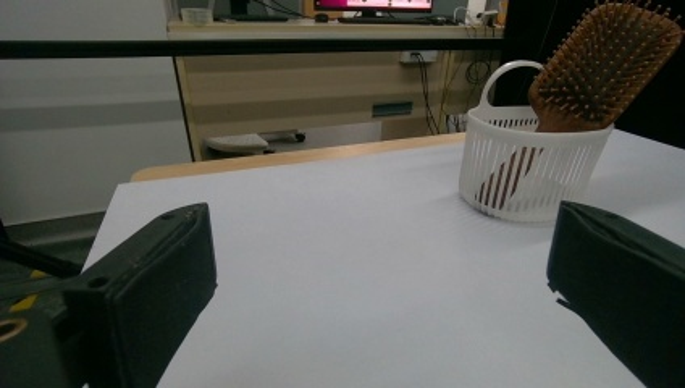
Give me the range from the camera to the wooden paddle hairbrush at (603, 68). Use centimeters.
Approximately 32.1 cm.

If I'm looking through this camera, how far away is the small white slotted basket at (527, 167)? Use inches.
Approximately 12.5 in.

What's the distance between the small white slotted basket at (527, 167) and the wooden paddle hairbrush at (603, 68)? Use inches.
Approximately 4.6 in.

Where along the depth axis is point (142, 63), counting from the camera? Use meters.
Approximately 1.192 m.

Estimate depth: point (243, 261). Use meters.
Approximately 0.288 m.

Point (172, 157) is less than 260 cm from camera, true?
Yes.

